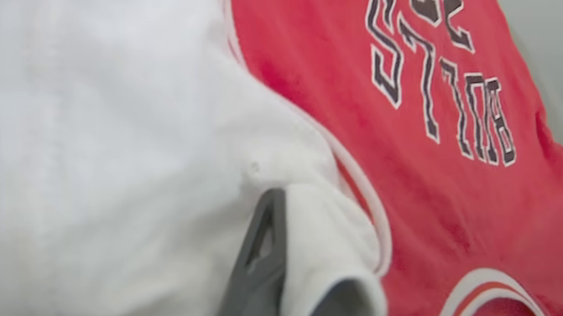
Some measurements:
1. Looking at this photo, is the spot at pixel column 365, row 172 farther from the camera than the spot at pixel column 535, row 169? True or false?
False.
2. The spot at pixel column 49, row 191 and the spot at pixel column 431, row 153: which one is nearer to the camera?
The spot at pixel column 49, row 191.
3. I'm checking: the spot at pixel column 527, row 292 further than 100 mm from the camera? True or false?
True.
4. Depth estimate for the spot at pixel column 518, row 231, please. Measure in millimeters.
Around 237 mm.
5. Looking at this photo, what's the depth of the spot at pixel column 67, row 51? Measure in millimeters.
Around 89 mm.
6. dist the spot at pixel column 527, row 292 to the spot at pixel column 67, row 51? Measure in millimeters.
Around 239 mm.
